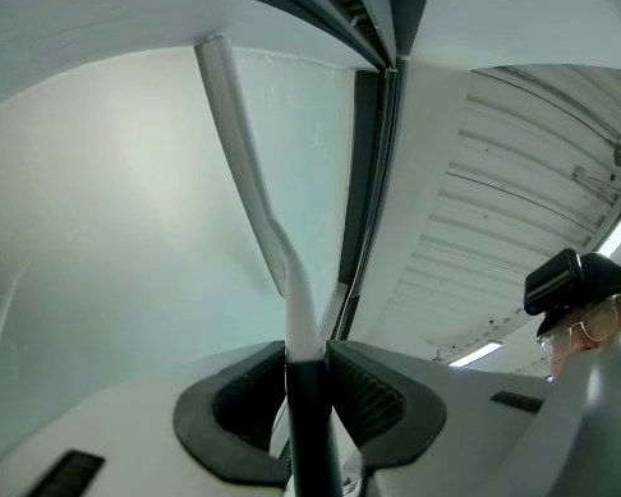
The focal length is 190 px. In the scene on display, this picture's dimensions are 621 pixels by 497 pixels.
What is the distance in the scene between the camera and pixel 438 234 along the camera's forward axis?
153.8 centimetres

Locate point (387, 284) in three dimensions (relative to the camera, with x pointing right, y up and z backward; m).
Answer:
(0.832, -0.385, -1.978)

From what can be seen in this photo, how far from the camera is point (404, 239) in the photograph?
1.539 m

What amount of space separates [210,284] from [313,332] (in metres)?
0.127

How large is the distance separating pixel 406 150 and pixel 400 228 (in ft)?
2.030

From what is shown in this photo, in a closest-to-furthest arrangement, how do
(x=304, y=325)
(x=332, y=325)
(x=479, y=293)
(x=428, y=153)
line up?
(x=304, y=325) → (x=332, y=325) → (x=428, y=153) → (x=479, y=293)

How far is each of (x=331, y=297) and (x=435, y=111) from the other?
1.139 metres

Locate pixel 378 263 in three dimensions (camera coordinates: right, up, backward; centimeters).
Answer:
(63.6, -14.2, -173.5)

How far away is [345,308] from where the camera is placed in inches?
31.03

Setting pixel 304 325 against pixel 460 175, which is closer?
pixel 304 325

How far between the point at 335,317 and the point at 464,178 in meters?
1.387

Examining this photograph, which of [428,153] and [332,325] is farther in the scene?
[428,153]

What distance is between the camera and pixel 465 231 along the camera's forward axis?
142.0cm

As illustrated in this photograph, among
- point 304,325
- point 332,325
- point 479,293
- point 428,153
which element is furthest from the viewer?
point 479,293

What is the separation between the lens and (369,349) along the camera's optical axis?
80 millimetres

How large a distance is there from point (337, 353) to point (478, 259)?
215.7 centimetres

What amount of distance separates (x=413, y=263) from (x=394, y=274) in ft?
0.741

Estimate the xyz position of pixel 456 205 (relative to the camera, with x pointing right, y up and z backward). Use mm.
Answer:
(1174, 350, -1320)

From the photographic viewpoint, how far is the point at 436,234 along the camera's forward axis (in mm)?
1546

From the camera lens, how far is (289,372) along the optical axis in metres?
0.090

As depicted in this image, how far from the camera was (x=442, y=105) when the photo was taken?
797 millimetres

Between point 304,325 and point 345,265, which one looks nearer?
point 304,325

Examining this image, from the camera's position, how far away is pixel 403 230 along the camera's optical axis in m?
1.468
